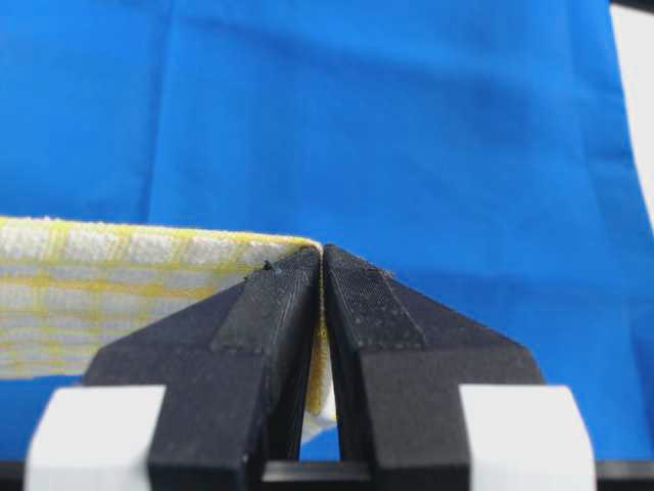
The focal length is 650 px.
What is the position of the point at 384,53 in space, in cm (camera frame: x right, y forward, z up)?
(4.4, 41.4, 11.9)

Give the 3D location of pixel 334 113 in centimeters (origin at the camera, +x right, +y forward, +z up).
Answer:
(1.1, 38.4, 7.6)

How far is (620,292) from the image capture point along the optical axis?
0.38 meters

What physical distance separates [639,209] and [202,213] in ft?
0.90

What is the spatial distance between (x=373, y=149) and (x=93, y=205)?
15.9 centimetres

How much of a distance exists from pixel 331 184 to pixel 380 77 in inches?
3.46

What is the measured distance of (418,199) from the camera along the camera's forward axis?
1.222ft

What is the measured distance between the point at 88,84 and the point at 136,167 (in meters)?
0.06

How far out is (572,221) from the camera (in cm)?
39.2

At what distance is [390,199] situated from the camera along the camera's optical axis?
0.37m

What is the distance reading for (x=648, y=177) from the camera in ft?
1.40

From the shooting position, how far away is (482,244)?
370 millimetres

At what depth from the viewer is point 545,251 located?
378 mm

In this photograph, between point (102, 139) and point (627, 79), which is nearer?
point (102, 139)

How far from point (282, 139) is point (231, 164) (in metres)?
0.03

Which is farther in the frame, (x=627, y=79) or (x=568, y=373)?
(x=627, y=79)

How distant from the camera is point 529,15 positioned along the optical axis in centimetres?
46.2

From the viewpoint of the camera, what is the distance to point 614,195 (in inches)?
16.13

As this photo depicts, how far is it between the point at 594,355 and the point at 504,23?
0.775 feet

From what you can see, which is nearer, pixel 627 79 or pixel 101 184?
pixel 101 184

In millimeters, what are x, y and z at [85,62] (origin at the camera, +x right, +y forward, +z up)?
(-128, 361, 99)
